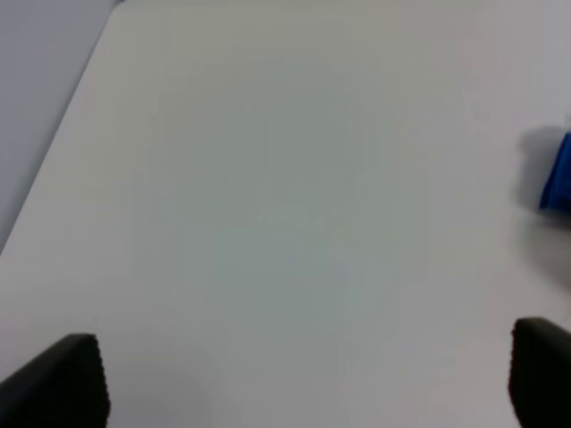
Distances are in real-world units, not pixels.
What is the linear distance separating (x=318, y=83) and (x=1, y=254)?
0.327 m

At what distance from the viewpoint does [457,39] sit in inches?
22.60

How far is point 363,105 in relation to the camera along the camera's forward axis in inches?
20.55

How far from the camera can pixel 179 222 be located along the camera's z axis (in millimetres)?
454

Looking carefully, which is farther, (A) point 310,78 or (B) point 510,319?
(A) point 310,78

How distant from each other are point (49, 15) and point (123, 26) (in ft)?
0.370

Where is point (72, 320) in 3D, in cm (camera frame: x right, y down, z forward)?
(-16.2, 7.7, 40.6)

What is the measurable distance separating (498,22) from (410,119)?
0.596 ft

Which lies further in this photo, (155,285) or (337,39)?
(337,39)

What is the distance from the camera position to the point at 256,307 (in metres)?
0.402

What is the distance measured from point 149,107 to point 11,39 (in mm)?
130

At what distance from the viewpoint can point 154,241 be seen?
0.444 m

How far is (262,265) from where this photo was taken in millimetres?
424

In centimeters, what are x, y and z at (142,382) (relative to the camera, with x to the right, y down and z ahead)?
(-10.2, 11.4, 37.5)

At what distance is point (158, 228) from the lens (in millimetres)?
452

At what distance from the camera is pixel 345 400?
35.7 cm

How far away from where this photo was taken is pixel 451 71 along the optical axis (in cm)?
54.3

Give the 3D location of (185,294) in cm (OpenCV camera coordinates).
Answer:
(-8.0, 5.9, 41.2)

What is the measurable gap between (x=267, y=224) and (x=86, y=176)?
174 mm

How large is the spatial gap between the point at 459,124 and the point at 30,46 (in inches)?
15.62
